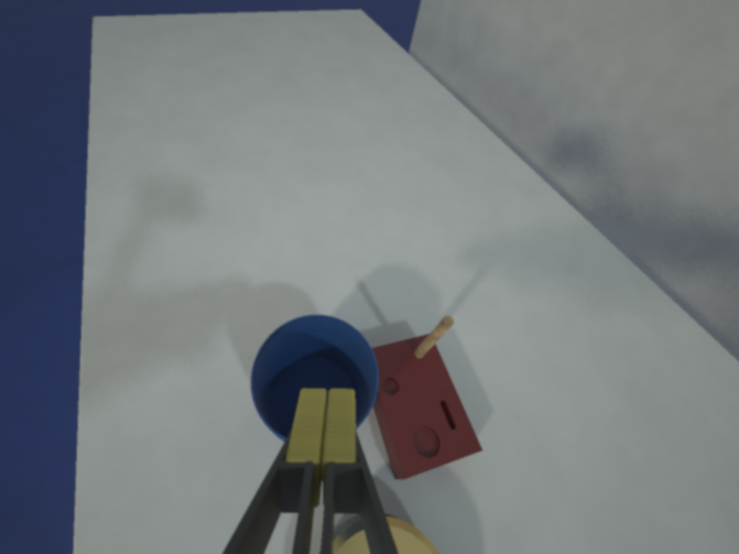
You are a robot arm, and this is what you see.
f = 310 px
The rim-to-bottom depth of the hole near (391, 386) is 0.5 cm.
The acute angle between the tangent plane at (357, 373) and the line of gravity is 5 degrees.
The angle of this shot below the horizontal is 57 degrees.
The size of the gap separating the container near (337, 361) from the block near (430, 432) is 0.8 cm.
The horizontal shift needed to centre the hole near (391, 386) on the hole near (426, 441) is 4.2 cm.
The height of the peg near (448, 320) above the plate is 6.6 cm.
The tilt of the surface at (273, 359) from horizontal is 87 degrees.
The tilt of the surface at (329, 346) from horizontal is 85 degrees.
